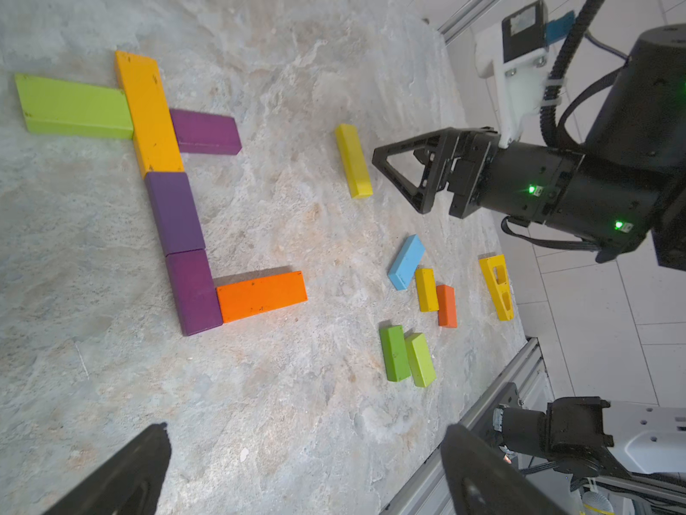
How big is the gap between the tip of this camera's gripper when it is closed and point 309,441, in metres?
0.20

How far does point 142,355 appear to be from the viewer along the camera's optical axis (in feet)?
0.59

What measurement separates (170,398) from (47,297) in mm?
98

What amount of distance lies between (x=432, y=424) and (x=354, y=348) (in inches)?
6.62

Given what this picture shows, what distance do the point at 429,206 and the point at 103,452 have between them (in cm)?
30.9

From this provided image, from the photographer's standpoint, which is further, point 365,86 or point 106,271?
point 365,86

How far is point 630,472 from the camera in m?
0.41

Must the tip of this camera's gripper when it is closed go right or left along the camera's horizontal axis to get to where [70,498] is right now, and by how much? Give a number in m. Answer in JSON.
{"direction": "left", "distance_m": 0.048}

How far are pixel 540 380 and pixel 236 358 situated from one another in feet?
2.29

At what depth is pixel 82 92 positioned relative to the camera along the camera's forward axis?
0.590 ft

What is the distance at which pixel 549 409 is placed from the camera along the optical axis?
47.0cm

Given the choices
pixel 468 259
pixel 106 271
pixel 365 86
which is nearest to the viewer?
pixel 106 271

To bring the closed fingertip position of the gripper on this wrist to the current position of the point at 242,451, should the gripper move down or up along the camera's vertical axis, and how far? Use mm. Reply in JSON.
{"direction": "down", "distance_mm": 89}

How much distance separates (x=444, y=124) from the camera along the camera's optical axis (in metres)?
0.62

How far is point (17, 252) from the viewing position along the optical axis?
149 mm

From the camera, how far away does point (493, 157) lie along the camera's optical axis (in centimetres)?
28.2

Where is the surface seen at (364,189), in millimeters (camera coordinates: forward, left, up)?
(370, -24, 78)

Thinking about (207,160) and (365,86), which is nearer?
(207,160)

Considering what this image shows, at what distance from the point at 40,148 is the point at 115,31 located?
11.4cm

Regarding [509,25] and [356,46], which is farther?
[356,46]

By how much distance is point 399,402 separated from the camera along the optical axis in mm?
353

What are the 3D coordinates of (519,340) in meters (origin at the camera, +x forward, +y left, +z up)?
(0.657, -0.369, -0.168)

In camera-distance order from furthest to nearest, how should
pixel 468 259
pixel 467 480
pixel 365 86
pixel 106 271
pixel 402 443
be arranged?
pixel 468 259 > pixel 365 86 > pixel 402 443 > pixel 106 271 > pixel 467 480

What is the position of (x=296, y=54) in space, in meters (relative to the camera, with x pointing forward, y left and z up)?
(0.357, 0.059, 0.231)

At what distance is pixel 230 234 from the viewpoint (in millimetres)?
246

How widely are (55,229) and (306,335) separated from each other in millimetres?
207

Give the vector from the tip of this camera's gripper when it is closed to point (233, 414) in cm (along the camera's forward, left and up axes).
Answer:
(12.2, 7.6, -6.2)
